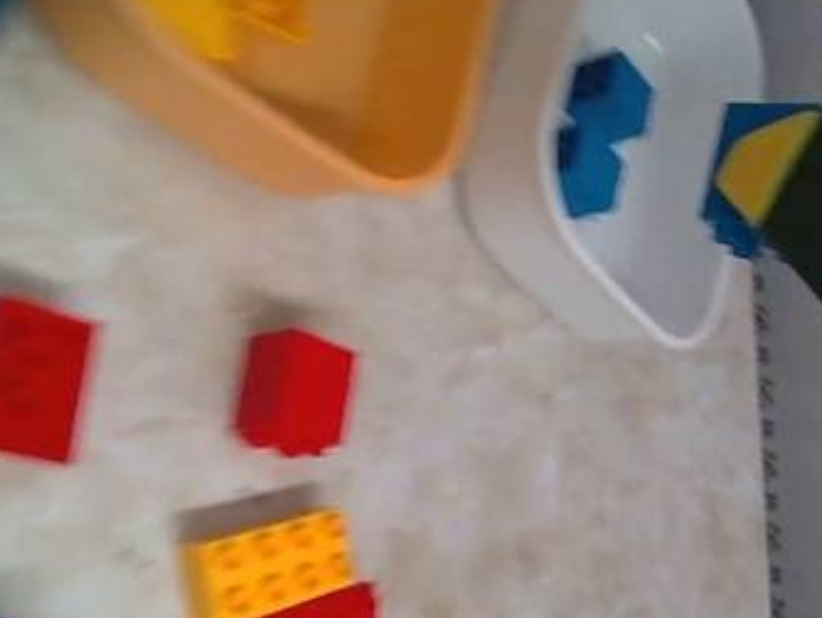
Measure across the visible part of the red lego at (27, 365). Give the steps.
Physical size ≈ 4.5 cm
Edge pixels: (11, 450), (39, 305)
Apparent size = sqrt((39 - 11)^2 + (450 - 305)^2) = 148 px
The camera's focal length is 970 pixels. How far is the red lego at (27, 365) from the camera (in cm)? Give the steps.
Distance from the camera = focal length * physical size / apparent size = 970 * 4.5 / 148 = 29.5 cm
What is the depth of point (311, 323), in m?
0.403
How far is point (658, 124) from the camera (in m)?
0.604
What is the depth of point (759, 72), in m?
0.589
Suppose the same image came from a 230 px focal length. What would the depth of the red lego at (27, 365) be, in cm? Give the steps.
Distance from the camera = focal length * physical size / apparent size = 230 * 4.5 / 148 = 7.0 cm
